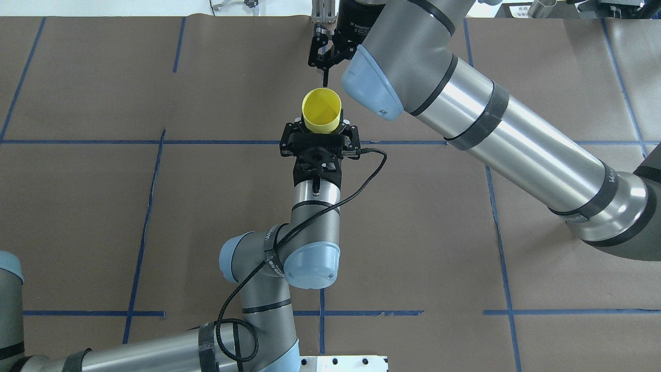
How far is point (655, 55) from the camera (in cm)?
100.0
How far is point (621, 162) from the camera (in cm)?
88.9
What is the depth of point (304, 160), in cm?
52.5
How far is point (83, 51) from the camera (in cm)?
98.5
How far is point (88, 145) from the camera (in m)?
0.890
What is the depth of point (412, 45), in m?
0.347
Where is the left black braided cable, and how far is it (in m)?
(225, 297), 0.764 m
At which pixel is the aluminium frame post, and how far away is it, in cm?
(323, 11), 99.2 cm
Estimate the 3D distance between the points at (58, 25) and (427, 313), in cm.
124.5
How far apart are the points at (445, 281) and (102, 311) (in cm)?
72.8
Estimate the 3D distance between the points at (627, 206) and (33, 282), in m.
1.045
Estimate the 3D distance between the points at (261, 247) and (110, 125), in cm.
63.7
